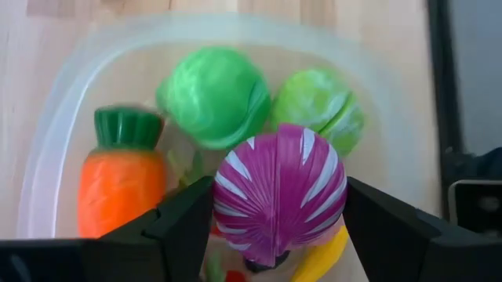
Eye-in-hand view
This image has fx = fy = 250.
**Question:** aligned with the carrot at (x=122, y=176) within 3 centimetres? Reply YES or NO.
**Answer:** NO.

